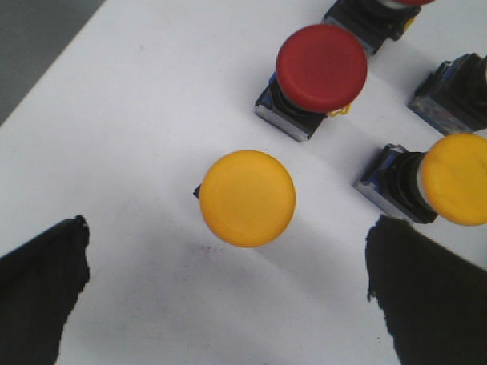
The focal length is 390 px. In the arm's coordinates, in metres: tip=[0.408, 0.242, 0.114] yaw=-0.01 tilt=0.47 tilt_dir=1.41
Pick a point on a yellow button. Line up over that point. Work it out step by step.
Yellow button: at (248, 198)
Spot straight below the gripper: (209, 233)
Offset right in the image ~ 0.010 m
Offset up in the image ~ 0.021 m
Image right, in the arm's axes = (cos(yaw), sin(yaw)) = (cos(-0.01), sin(-0.01)) = (1.000, -0.010)
Image up, in the arm's axes = (-sin(yaw), cos(yaw)) = (0.010, 1.000)
Move = offset right * image right + offset up * image up = 0.010 * (1.000, -0.010) + 0.021 * (0.010, 1.000) = (0.010, 0.021) m
New position = tip + move = (0.408, 0.242) + (0.010, 0.021) = (0.418, 0.263) m
Distance to move = sqrt(0.010**2 + 0.021**2) = 0.023 m
Lined up before moving (within 0.02 m)? 0.023 >= 0.02, so no
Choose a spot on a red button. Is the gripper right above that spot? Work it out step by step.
Red button: at (321, 67)
Spot straight below the gripper: (209, 233)
Offset right in the image ~ 0.039 m
Offset up in the image ~ 0.075 m
Image right, in the arm's axes = (cos(yaw), sin(yaw)) = (cos(-0.01), sin(-0.01)) = (1.000, -0.010)
Image up, in the arm's axes = (-sin(yaw), cos(yaw)) = (0.010, 1.000)
Move = offset right * image right + offset up * image up = 0.039 * (1.000, -0.010) + 0.075 * (0.010, 1.000) = (0.040, 0.075) m
New position = tip + move = (0.408, 0.242) + (0.040, 0.075) = (0.448, 0.317) m
Distance to move = sqrt(0.040**2 + 0.075**2) = 0.085 m
Lined up (within 0.02 m)? 0.085 >= 0.02, so no
